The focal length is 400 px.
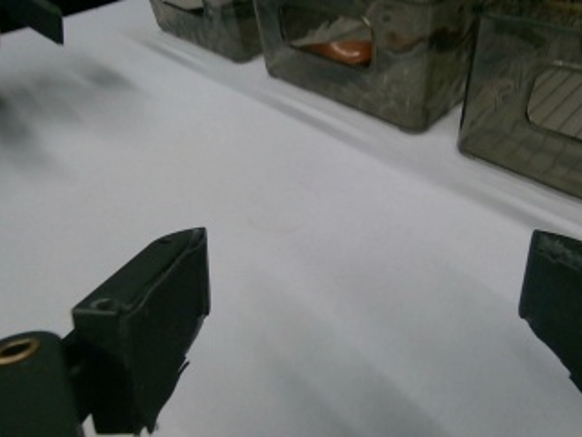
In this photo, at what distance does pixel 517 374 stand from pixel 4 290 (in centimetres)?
22.5

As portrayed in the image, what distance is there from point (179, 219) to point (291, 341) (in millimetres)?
97

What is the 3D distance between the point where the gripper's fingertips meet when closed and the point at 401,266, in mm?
65

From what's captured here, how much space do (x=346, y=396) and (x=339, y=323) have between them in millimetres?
28

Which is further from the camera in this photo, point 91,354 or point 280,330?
point 280,330

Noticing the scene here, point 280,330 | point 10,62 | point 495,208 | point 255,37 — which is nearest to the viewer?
point 280,330

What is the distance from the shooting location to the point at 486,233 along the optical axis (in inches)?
6.73

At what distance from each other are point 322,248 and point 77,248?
127 mm

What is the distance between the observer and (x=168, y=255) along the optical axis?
0.263 ft

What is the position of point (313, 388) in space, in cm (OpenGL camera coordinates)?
(0.8, -6.0, -13.8)

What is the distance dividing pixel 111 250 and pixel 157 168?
0.065 meters

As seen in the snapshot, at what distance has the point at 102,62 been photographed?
390 mm

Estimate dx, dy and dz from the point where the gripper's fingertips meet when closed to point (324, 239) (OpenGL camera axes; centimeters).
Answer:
(-0.2, -0.3, -7.5)

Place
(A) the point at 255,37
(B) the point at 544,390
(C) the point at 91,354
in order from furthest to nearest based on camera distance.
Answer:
(A) the point at 255,37
(B) the point at 544,390
(C) the point at 91,354

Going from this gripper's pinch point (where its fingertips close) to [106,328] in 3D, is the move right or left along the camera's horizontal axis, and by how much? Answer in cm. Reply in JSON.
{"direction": "left", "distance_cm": 4.6}

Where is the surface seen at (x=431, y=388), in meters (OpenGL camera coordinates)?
(0.048, -0.058, -0.131)

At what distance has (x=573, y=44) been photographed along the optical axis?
149 mm

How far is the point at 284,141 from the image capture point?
24.8 centimetres

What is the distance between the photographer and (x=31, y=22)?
11.57 inches

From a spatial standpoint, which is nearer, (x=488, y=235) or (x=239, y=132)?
(x=488, y=235)

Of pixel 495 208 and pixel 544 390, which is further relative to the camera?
pixel 495 208

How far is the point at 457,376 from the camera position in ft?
0.432

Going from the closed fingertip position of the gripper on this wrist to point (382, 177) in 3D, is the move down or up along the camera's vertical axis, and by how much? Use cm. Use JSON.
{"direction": "up", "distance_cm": 2.9}

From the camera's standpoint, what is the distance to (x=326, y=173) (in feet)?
0.719

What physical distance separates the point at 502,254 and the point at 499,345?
4.3 cm

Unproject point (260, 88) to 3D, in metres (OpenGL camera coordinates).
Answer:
(-0.022, 0.099, -0.303)

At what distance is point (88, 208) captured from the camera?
0.234 m
